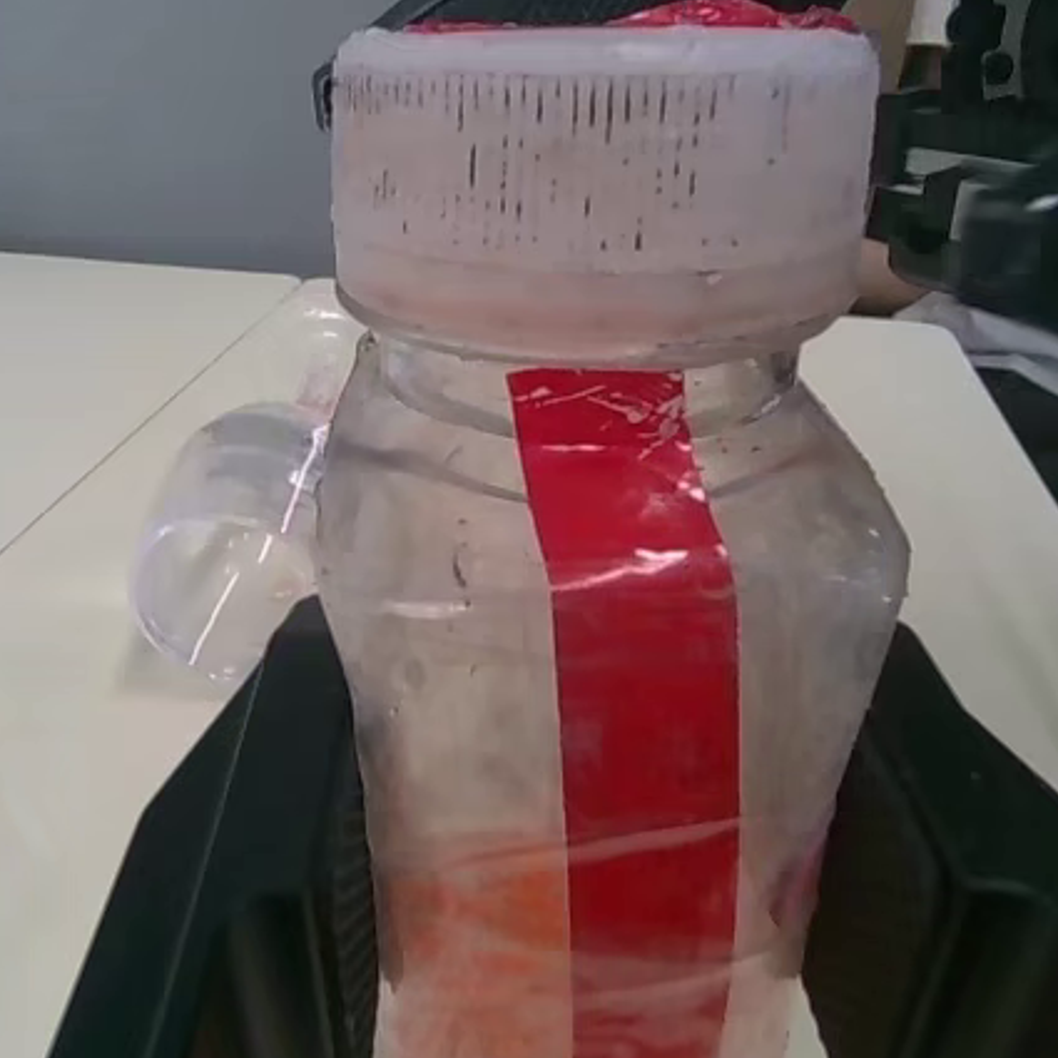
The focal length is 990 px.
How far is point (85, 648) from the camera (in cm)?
31.0
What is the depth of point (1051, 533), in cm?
39.5
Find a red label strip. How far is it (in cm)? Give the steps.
Location: (646, 663)
Edges: (561, 738), (737, 722)
Size in pixels = √((737 - 561)² + (738 - 722)²) = 177 px
True size ≈ 1.1 cm
Depth = focal length × true size / size in pixels = 990 × 1.1 / 177 = 6.2 cm
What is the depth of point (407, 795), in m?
0.067
